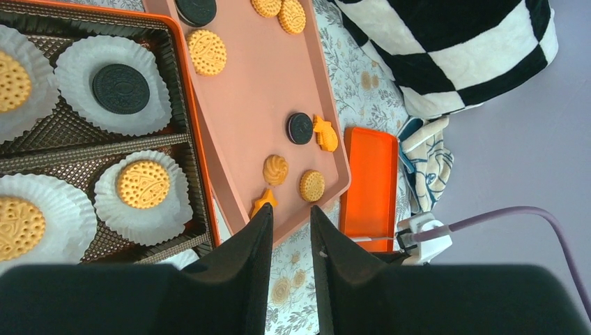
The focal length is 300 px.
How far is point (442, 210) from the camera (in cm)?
83.5
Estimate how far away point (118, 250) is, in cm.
27.8
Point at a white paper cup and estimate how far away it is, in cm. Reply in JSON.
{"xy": [72, 66], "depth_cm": 24.9}
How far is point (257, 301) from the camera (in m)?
0.088
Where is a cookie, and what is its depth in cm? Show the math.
Pixel: (207, 51)
Edges: (202, 28), (213, 74)
Span in pixels = √((213 - 202)² + (74 - 28)²) = 47 px
Real span ≈ 4.7 cm
Depth = focal length × real span / span in pixels = 300 × 4.7 / 47 = 30.0 cm
